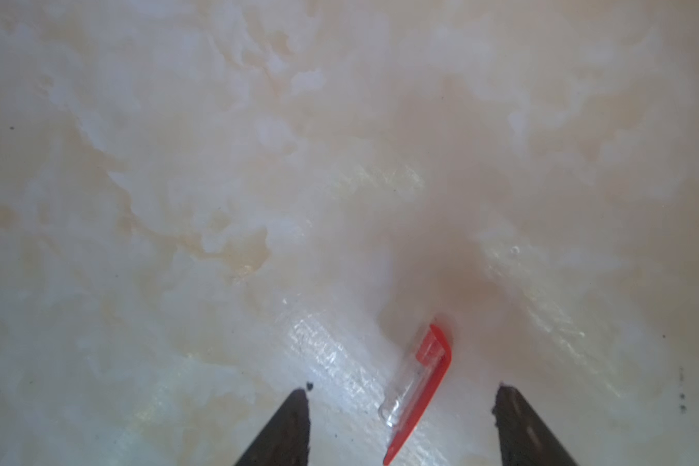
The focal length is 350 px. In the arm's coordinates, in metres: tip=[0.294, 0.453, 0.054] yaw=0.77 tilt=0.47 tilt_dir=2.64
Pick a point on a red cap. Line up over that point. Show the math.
Red cap: pixel (424, 370)
Where the gripper would land: (411, 352)
Offset right in the image ≈ 0.004 m
Offset up in the image ≈ -0.006 m
Image right, in the arm's axes = (cos(yaw), sin(yaw)) = (cos(0.77), sin(0.77)) = (0.718, 0.696)
Image up, in the arm's axes = (-sin(yaw), cos(yaw)) = (-0.696, 0.718)
Move = offset right * image right + offset up * image up = 0.004 * (0.718, 0.696) + (-0.006) * (-0.696, 0.718) = (0.007, -0.002) m
Target = tip + move = (0.294, 0.453) + (0.007, -0.002) = (0.301, 0.451) m
Length of the move = sqrt(0.007^2 + (-0.002)^2) = 0.007 m
Lined up already (within 0.02 m)? 0.007 < 0.02, so yes
